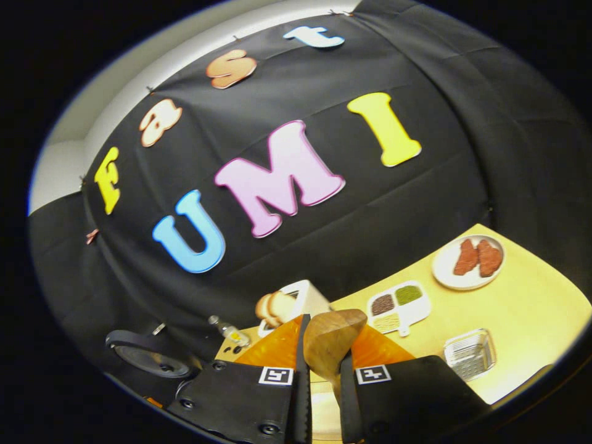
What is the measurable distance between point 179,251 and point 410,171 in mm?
926

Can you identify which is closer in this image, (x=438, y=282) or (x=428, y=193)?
(x=438, y=282)

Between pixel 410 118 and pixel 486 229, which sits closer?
pixel 486 229

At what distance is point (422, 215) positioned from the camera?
609mm

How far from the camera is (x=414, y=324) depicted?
1.078ft

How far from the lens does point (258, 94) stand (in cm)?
56.2

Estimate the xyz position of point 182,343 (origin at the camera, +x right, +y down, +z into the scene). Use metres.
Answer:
(-0.662, 0.740, 0.756)

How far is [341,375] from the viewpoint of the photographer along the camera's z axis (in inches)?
2.42

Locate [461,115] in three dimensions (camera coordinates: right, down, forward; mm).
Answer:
(655, -521, 478)

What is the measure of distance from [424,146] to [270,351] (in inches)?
30.83

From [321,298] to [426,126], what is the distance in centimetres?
78.1

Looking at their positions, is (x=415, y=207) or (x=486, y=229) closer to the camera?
(x=486, y=229)

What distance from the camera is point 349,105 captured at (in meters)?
0.558

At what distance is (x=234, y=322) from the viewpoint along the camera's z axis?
74.9 cm

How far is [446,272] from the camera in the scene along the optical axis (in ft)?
1.263

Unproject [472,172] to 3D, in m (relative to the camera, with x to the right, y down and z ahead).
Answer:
(0.724, -0.249, 0.559)

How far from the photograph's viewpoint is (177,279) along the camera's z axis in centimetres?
72.7

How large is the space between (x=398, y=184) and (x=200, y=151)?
0.706 metres

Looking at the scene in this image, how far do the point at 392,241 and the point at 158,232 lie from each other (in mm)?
910

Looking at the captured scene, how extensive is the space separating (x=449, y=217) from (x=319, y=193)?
20.76 inches

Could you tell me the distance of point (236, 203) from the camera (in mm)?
639
